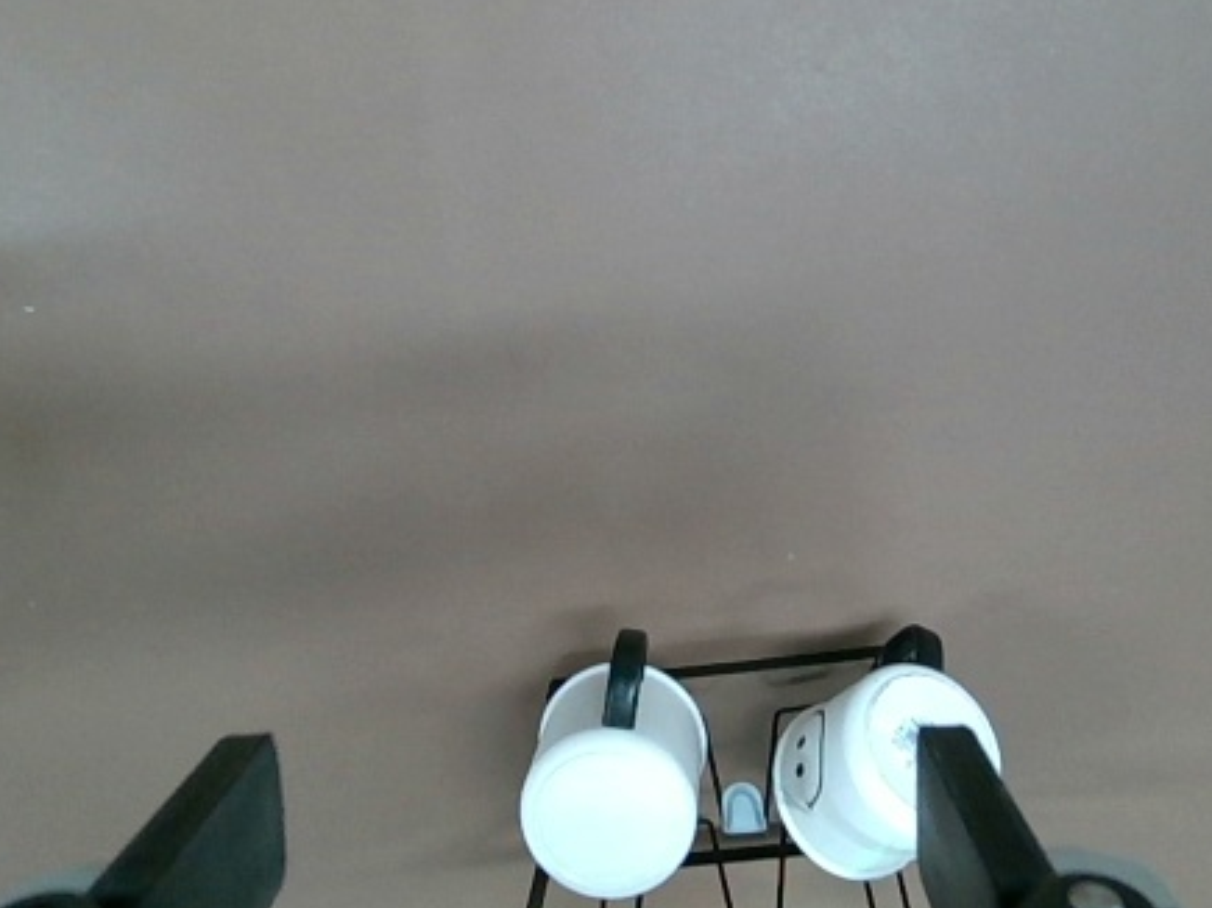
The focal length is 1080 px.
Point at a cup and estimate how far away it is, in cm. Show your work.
Location: (614, 781)
Edge pixels: (586, 895), (648, 666)
Size in pixels = √((648 - 586)² + (895 - 666)²) = 237 px
Actual size ≈ 12.1 cm
Distance = focal length · actual size / size in pixels = 1080 · 12.1 / 237 = 55.1 cm
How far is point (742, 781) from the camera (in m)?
0.669
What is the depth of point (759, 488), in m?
0.643
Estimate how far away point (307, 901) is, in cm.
69.5
